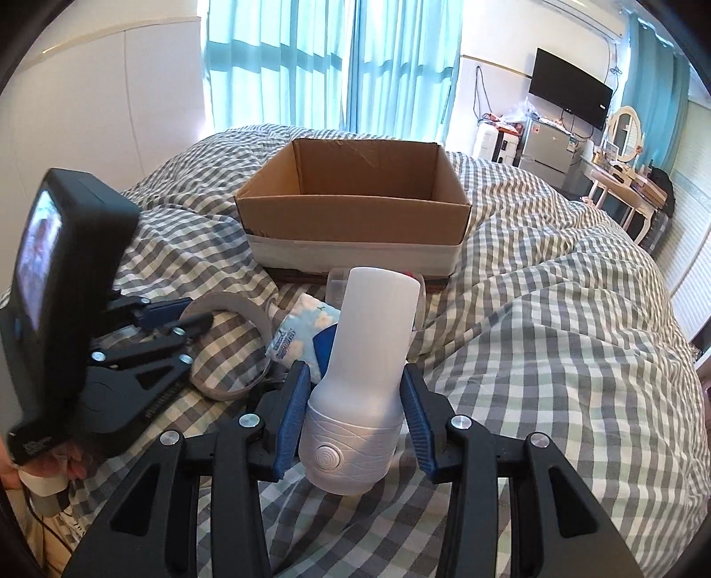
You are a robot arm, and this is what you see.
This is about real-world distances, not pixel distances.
range the point at column 143, row 383 to the point at column 493, row 122 ... 217.1 cm
closer to viewer the point at column 143, row 383 vs the point at column 431, row 135 ... The point at column 143, row 383
the point at column 379, row 208 range from camera ... 21.9 cm
lens-to-point at column 362, row 122 distance ... 208.9 cm
depth at the point at column 493, row 122 ... 146.8 cm
the point at column 287, row 160 camera depth ... 33.2 cm
the point at column 461, row 370 z-depth ... 18.6 cm
